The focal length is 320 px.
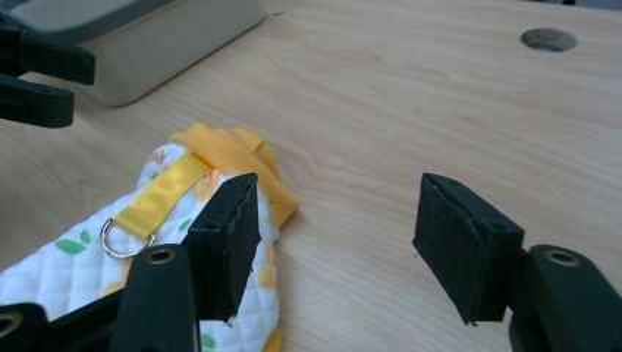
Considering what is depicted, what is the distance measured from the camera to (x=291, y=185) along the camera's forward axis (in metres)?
0.241

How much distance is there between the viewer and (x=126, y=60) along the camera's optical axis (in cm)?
31.9

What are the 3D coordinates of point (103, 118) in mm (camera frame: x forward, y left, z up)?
(335, 219, 61)

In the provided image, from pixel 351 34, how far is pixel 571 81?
8.89 inches

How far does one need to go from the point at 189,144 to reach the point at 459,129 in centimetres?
20.4

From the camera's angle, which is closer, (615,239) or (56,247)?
(56,247)

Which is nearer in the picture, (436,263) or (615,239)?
(436,263)

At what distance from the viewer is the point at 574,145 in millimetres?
230

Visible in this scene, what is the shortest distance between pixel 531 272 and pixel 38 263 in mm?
186

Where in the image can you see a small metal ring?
[116,236]

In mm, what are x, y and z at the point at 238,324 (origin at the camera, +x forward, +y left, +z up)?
(145, 33, -68)

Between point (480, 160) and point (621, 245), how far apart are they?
9.0cm

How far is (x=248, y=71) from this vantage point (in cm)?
35.8

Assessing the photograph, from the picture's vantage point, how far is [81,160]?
0.293 meters

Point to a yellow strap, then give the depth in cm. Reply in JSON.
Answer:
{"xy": [157, 197], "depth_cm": 16.4}

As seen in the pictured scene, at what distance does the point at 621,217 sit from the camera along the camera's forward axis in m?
0.190

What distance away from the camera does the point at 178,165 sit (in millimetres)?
177

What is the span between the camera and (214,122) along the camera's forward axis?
30.4 cm

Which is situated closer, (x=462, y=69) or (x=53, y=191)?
(x=53, y=191)
